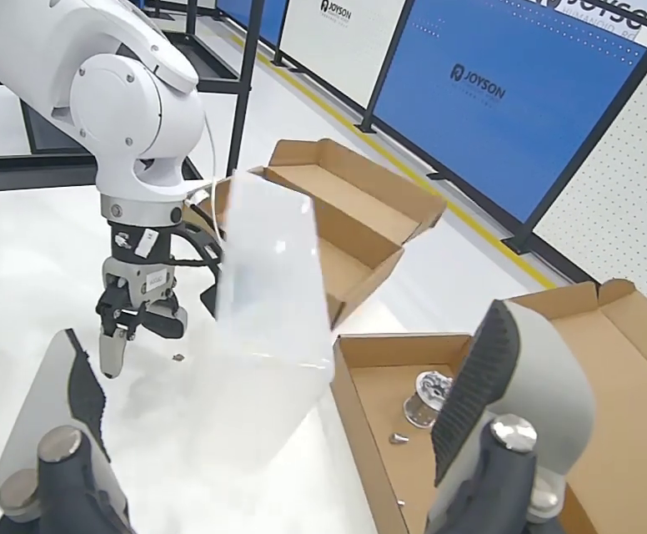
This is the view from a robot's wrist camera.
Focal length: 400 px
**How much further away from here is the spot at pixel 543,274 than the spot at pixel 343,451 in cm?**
153.3 cm behind.

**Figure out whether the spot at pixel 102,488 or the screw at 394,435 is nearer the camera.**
The spot at pixel 102,488 is closer to the camera.

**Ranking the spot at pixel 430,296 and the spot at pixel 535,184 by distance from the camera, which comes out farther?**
The more distant is the spot at pixel 535,184.

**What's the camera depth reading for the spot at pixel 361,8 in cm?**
The camera is 266.9 cm from the spot at pixel 361,8.

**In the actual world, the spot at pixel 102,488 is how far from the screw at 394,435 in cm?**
Roughly 45.1 cm.

